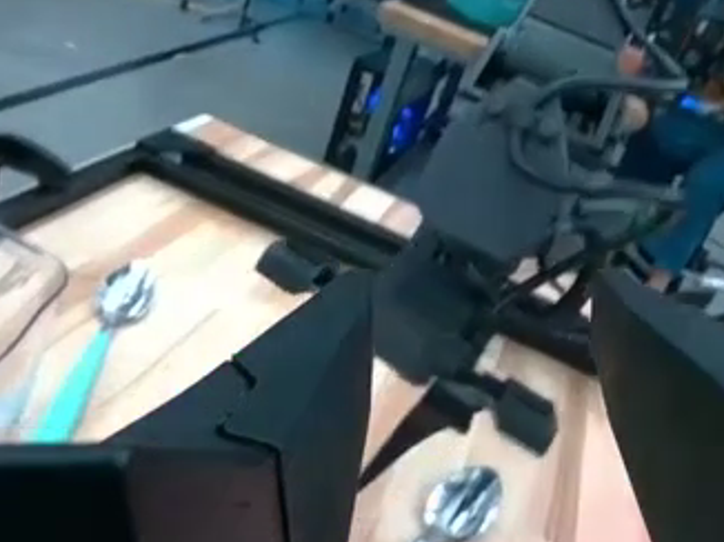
- Quick one: is the gripper right or left of the teal handle at (63, 416) in the frame?
- Right
- Relative to the teal handle at (63, 416), tell me if the silver spoon at (458, 516) is right or left in the image.
- Right
- In the displayed image, does the teal handle at (63, 416) lie down or up relative to the silver spoon at (458, 516)?
- Up
- Determine whether a 50 centimetres forward translation of the gripper leaves the fingertips short of the point level with the silver spoon at (458, 516). (Y/N)
- N
